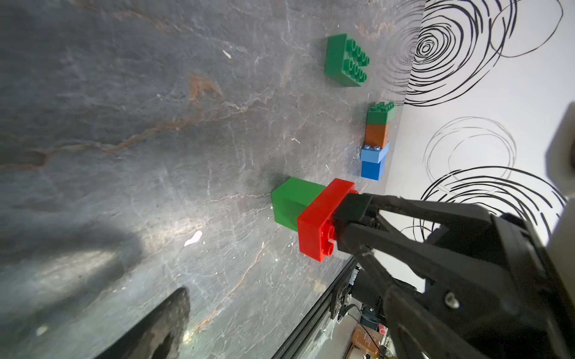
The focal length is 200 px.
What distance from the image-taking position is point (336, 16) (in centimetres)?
20.1

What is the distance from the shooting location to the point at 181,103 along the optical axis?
0.102m

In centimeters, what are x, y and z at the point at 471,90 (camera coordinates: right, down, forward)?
(50.1, -23.1, 54.0)

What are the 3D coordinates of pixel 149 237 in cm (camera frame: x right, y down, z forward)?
(-7.0, 2.7, 10.4)

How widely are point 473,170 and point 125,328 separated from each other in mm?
760

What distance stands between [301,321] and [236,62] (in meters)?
0.318

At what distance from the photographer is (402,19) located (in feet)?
1.284

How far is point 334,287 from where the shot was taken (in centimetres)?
39.1

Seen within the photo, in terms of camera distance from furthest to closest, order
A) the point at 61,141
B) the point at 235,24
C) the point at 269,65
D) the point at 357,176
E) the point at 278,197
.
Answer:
the point at 357,176 → the point at 278,197 → the point at 269,65 → the point at 235,24 → the point at 61,141

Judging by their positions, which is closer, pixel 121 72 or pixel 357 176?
pixel 121 72

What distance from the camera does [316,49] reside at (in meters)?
0.187

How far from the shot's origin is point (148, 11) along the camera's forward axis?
0.277ft

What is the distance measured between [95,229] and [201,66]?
87 mm

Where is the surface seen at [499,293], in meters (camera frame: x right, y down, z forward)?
(0.095, 0.046, 0.089)

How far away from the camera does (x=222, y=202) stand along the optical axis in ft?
0.447

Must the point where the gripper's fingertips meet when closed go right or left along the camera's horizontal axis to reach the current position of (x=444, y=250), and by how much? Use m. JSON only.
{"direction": "right", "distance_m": 0.086}

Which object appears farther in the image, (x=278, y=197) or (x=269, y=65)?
(x=278, y=197)

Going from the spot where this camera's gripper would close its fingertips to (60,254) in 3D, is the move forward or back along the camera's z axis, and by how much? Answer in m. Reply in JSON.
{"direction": "back", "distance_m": 0.017}

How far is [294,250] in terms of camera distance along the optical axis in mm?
233

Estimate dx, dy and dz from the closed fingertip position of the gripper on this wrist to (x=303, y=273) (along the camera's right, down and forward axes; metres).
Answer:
(0.024, 0.065, 0.173)

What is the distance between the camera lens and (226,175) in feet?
0.440

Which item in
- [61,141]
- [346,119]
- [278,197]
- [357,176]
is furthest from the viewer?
[357,176]

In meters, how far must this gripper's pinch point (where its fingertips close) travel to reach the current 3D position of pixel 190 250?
0.066

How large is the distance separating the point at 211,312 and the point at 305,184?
119mm

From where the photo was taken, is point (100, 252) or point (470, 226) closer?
point (100, 252)
